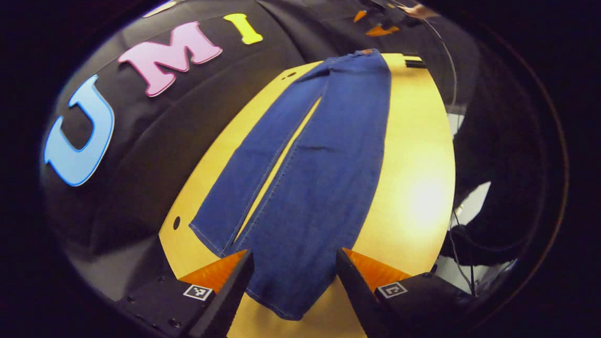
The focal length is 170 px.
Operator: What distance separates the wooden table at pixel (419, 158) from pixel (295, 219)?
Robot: 8 inches
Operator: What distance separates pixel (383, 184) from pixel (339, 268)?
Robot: 5 inches
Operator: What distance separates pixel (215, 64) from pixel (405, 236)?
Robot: 31 inches
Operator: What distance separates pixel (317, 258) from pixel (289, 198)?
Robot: 4 inches
